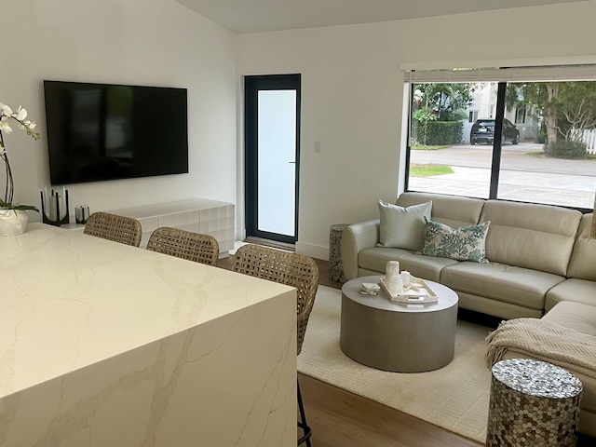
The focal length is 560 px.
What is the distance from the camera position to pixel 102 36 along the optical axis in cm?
512

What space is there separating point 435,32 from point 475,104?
2.46 ft

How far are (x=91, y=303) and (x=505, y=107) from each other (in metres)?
4.24

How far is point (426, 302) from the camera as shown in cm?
352

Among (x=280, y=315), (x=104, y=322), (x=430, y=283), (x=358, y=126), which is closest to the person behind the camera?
(x=104, y=322)

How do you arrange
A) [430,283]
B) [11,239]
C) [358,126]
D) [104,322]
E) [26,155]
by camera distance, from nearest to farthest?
1. [104,322]
2. [11,239]
3. [430,283]
4. [26,155]
5. [358,126]

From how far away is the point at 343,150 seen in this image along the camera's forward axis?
582 cm

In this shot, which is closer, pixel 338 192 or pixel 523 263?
pixel 523 263

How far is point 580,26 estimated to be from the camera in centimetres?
430

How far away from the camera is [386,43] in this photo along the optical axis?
5.33m

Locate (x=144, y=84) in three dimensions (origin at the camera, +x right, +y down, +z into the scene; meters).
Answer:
(-1.53, -1.39, 5.55)

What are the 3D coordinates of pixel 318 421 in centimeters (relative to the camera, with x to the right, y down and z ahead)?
(11, 104, 293)

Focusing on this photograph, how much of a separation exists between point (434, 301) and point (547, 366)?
3.34ft

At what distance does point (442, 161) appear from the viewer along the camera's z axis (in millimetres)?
5383

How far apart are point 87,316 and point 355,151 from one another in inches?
175

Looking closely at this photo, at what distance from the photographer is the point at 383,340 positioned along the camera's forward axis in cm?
347

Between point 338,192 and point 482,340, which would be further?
point 338,192

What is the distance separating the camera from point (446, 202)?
4.97 m

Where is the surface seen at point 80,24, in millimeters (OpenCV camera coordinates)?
(-1933, -1767, 4938)

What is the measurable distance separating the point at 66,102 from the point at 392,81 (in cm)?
299

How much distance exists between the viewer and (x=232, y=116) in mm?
6590

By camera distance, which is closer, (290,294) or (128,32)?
(290,294)

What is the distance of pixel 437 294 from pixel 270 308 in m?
2.21
